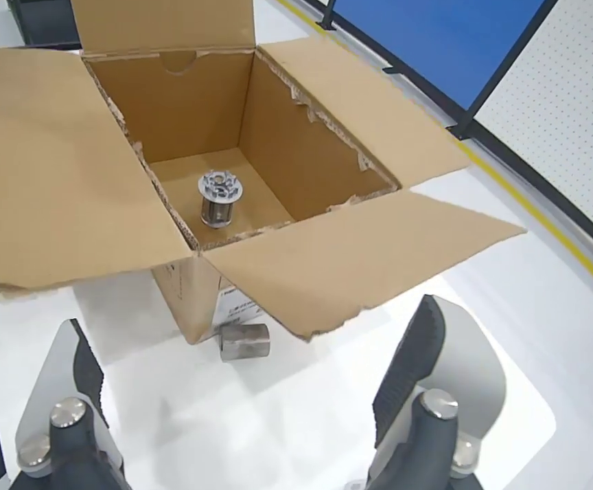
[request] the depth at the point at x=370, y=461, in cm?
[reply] 32.2cm
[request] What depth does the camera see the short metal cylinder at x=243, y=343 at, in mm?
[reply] 337mm
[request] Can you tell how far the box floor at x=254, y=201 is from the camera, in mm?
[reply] 510mm
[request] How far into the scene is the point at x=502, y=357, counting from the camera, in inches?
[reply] 17.7in
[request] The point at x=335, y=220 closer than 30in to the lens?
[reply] yes
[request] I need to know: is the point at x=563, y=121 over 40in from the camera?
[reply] yes
